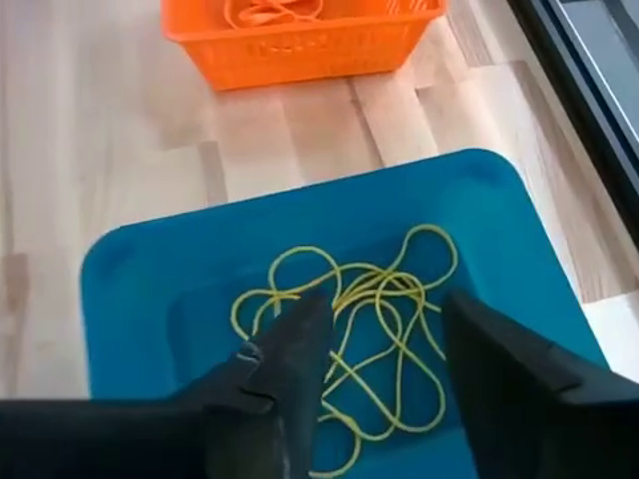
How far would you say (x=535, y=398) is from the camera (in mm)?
62

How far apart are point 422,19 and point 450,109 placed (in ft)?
0.212

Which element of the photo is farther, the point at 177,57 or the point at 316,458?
the point at 177,57

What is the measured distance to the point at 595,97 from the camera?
268 millimetres

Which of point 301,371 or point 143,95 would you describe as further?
point 143,95

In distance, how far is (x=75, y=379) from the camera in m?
0.219

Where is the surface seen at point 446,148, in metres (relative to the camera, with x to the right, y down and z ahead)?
(0.081, -0.058, 0.269)

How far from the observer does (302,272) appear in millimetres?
234

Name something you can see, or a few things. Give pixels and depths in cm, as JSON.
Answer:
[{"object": "blue basket", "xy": [143, 306], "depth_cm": 20.5}]

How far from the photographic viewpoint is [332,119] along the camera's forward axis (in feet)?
0.905

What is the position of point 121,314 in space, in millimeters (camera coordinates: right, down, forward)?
(-81, 31, 185)

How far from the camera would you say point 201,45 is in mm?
233

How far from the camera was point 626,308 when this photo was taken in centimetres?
23.3

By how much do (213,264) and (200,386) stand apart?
0.162 m

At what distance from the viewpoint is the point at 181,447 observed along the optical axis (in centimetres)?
3.6

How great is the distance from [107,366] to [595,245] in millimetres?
260

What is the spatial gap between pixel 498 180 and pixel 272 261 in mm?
120

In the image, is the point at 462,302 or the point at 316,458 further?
the point at 316,458
